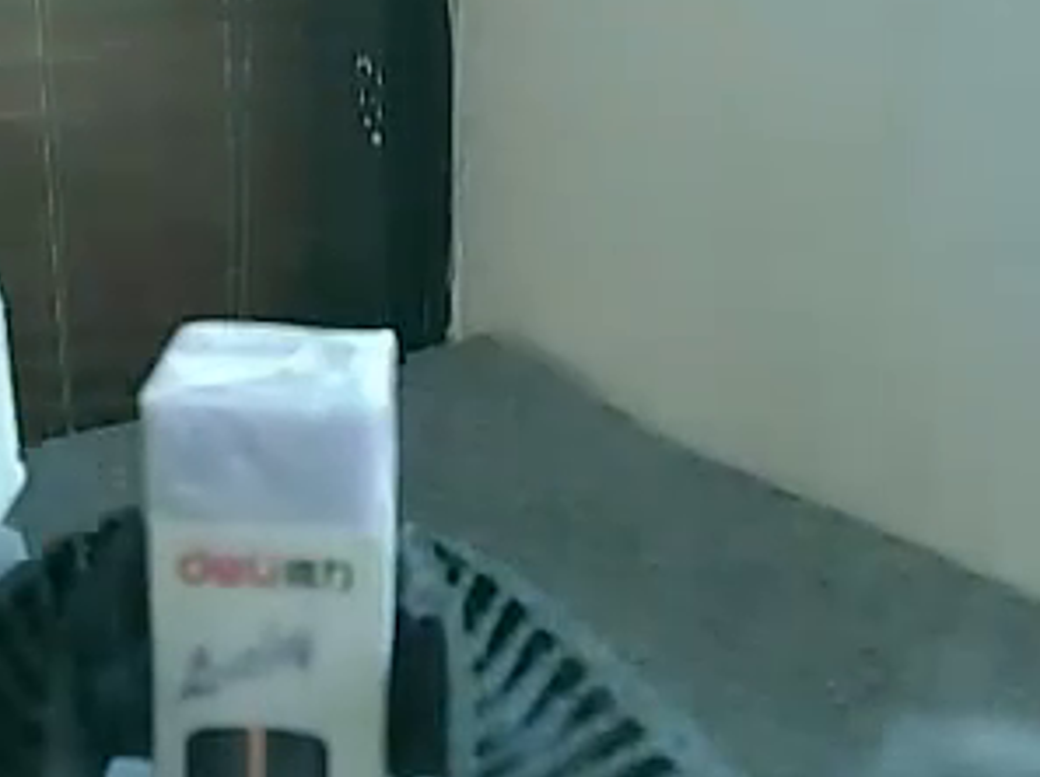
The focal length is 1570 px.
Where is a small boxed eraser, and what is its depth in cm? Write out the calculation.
Pixel: (271, 712)
Edge pixels: (152, 706), (390, 706)
Size in pixels = 390 − 152 = 238 px
True size ≈ 1.7 cm
Distance = focal length × true size / size in pixels = 1570 × 1.7 / 238 = 11.2 cm
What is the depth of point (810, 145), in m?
0.569
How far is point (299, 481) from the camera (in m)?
0.111
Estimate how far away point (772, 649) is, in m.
0.495
